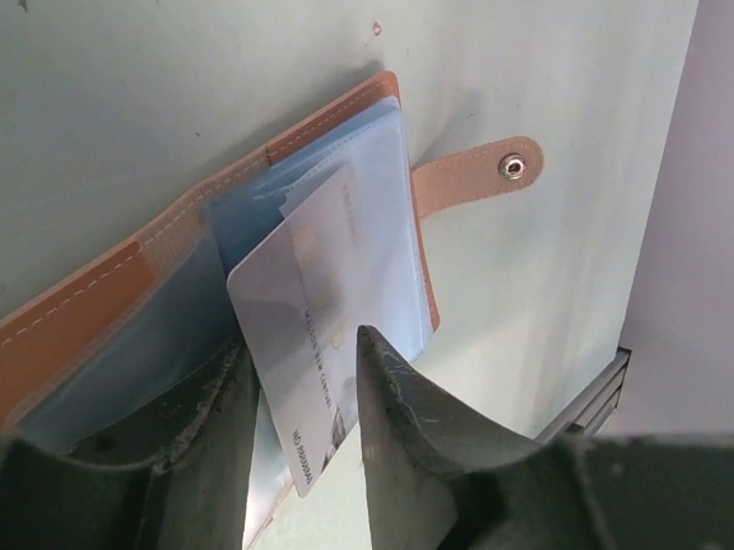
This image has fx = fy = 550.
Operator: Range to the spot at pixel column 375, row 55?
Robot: 170mm
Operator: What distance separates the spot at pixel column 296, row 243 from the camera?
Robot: 136mm
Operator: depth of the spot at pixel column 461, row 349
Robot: 282mm
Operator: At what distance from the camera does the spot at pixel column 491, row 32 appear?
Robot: 228mm
